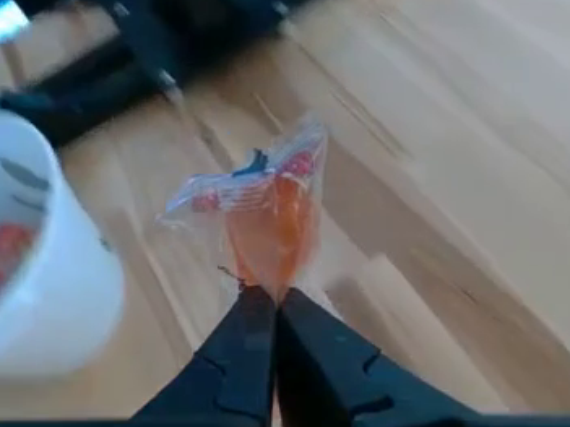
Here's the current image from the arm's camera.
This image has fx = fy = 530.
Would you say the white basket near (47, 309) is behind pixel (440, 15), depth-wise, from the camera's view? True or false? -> false
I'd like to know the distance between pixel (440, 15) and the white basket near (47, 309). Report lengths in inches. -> 14.0in
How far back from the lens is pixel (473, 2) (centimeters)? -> 42.2cm
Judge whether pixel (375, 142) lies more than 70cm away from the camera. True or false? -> false
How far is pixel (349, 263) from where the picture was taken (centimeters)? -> 33.3cm
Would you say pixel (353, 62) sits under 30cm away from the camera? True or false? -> false
